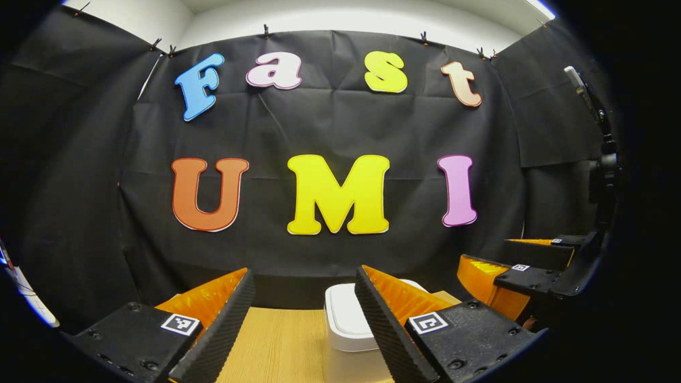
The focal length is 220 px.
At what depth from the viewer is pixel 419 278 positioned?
0.711 m

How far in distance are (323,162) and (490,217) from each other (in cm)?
65.2

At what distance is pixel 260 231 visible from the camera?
0.647 m

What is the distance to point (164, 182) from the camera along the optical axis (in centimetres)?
60.0

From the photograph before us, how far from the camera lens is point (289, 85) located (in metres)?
0.664

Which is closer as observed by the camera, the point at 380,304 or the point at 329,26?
the point at 380,304

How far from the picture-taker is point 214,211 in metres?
0.636

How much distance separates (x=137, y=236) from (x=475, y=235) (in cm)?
128.8

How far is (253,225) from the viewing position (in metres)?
0.644

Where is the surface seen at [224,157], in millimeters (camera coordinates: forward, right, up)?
(647, -388, 129)

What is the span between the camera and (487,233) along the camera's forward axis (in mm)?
650

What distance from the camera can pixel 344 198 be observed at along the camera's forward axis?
0.686m

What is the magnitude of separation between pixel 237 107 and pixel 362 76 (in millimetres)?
473

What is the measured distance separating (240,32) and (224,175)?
0.875 metres

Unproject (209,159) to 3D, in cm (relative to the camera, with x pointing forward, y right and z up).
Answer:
(63.6, -44.7, 12.2)

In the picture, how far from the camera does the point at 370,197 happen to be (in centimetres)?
70.3

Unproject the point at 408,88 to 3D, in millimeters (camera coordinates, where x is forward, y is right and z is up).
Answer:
(736, 281, 446)

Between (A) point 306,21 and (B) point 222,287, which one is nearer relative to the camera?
(B) point 222,287

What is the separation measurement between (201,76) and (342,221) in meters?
0.847

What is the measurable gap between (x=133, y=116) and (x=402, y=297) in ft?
3.595

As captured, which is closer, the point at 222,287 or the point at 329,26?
the point at 222,287
